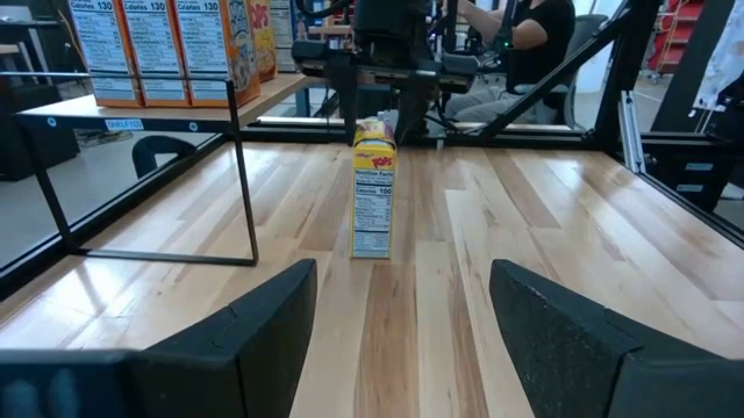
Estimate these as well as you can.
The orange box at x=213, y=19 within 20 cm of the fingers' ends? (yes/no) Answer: no
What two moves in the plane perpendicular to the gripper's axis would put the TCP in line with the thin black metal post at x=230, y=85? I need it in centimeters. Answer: You'd move 12.8 cm to the left and 4.9 cm up.
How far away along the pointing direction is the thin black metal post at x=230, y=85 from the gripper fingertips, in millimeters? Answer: 225 mm along the approach axis.
